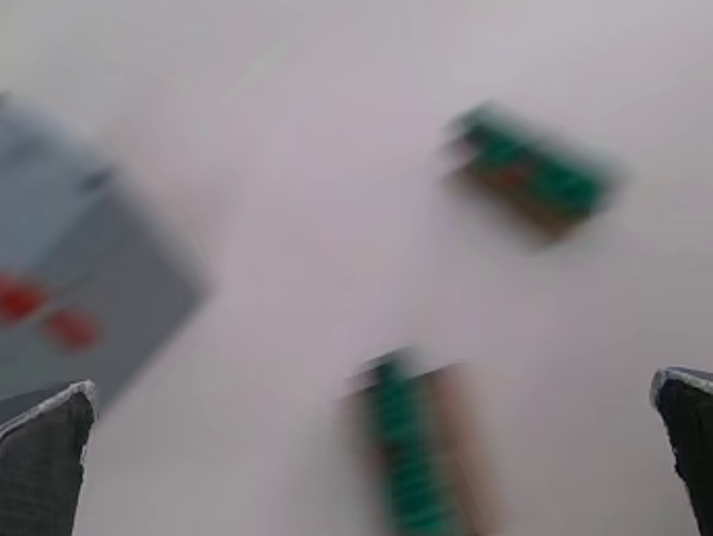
Prompt: Where along the depth axis is pixel (693, 427), counting from the camera? Use centimeters. A rough figure will do.
Response: 9

Prompt: Where along the depth axis is pixel (409, 528), counting from the camera? Use centimeters. A rough figure will do.
Response: 18

Prompt: Where along the depth axis is pixel (73, 174), counting from the camera? Use centimeters. A rough figure will do.
Response: 22

Prompt: Where along the depth axis is pixel (547, 205), counting from the camera? Use centimeters. A rough figure will do.
Response: 22

Prompt: Where along the depth axis is pixel (95, 359), counting from the camera? Use centimeters. A rough figure will do.
Response: 23

Prompt: Where along the depth axis is pixel (357, 528), counting from the camera? Use centimeters. A rough figure will do.
Response: 19

Prompt: Could you work out the distance between pixel (95, 359) and pixel (419, 417)? Use centimeters. A rough figure will do.
Response: 10

